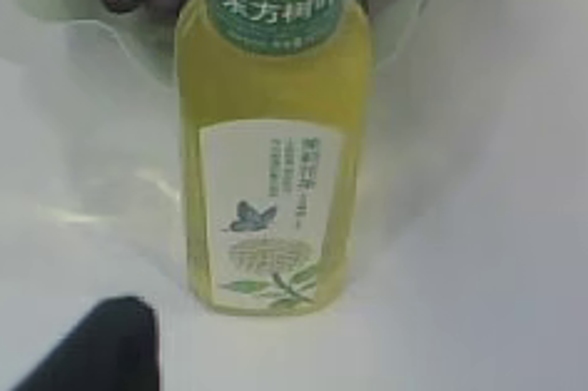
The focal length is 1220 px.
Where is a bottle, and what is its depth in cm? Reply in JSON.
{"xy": [275, 41], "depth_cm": 35.2}
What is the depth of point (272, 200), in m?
0.40
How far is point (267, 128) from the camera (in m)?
0.37
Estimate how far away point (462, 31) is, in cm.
56.3
